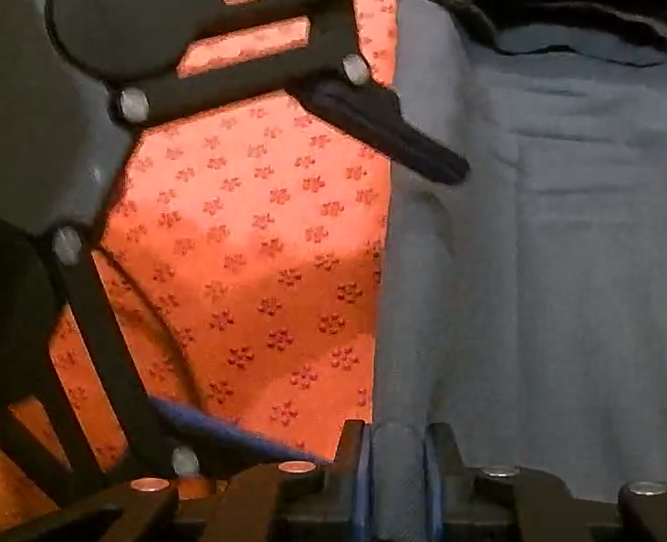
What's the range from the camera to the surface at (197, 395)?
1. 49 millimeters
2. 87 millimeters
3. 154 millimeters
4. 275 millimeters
4.
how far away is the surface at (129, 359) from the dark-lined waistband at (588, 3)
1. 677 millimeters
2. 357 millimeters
2.
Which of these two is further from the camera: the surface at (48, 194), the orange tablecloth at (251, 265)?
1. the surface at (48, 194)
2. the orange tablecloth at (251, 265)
2.
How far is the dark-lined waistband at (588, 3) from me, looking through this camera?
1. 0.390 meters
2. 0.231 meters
1.
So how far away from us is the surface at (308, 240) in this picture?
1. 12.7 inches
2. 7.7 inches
1.
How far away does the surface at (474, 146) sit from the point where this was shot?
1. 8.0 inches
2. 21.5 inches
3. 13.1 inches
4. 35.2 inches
3.
